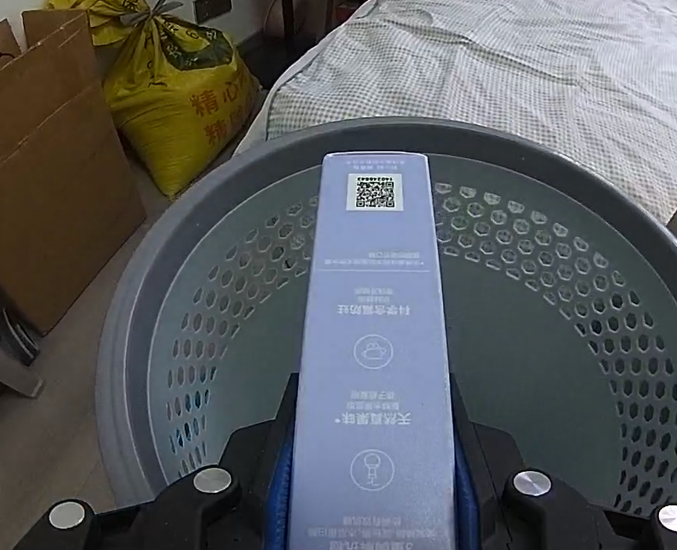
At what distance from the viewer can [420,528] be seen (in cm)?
7.7

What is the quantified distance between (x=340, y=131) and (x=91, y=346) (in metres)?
0.867

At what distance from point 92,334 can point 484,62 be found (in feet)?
2.898

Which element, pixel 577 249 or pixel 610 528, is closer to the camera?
pixel 610 528

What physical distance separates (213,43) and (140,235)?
50.7cm

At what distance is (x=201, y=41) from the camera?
106.7 centimetres

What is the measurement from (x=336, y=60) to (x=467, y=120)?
19.2 cm

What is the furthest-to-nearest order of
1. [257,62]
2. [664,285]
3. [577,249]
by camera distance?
1. [257,62]
2. [577,249]
3. [664,285]

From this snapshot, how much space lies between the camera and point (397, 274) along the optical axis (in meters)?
0.111

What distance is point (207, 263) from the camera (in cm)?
21.6

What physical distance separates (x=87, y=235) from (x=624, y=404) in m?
1.009

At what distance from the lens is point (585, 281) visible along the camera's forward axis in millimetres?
250

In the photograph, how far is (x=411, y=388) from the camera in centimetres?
9.4

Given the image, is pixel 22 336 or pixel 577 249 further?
pixel 22 336

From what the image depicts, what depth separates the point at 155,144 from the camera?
1120 mm

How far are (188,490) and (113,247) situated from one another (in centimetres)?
108.1

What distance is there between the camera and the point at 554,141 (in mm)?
421

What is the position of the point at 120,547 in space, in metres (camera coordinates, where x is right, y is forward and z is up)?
(-0.037, 0.065, -0.045)

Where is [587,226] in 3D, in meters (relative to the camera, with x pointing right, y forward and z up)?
(0.134, 0.236, 0.027)

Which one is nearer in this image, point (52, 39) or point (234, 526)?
point (234, 526)

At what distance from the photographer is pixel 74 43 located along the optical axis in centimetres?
68.8

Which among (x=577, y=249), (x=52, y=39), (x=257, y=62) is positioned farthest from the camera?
(x=257, y=62)

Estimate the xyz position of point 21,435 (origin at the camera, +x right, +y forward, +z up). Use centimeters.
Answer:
(-63.7, 77.0, -31.3)
